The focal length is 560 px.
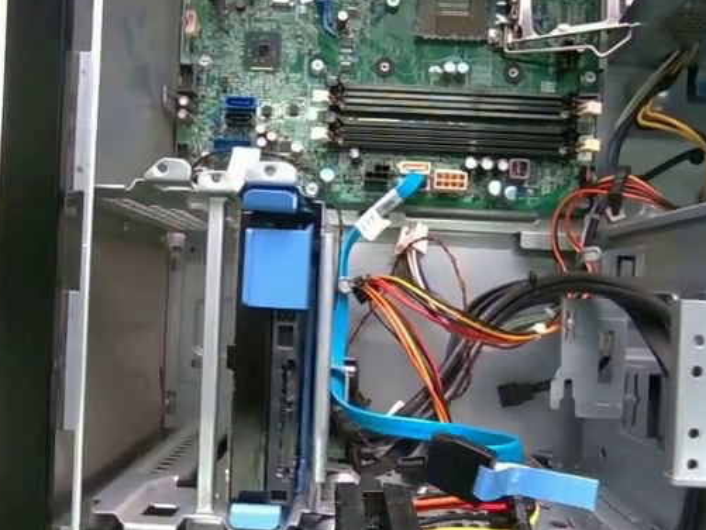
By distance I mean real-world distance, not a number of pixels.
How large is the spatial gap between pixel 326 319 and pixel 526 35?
226mm

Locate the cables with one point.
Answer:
[451,322]

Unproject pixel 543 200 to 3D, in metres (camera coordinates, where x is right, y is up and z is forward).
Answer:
(0.111, 0.037, 0.330)

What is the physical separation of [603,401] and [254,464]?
0.187 metres

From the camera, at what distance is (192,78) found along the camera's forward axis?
32.2 centimetres

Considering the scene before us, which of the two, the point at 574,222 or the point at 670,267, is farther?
the point at 574,222

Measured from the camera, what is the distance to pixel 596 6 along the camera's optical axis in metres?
0.333

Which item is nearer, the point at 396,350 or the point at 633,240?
the point at 633,240

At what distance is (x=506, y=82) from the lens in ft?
1.091

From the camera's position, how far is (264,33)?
33.1cm

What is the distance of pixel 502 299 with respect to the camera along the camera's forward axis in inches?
11.44

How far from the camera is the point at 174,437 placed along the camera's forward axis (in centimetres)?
28.2

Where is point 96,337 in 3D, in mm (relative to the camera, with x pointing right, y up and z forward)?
(-109, -31, 233)

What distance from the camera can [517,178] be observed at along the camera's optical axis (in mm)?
323

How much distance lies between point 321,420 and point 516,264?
0.191m

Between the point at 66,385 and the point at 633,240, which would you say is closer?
the point at 66,385

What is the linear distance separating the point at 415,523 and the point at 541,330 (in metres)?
0.177

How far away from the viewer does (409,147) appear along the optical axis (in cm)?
32.4
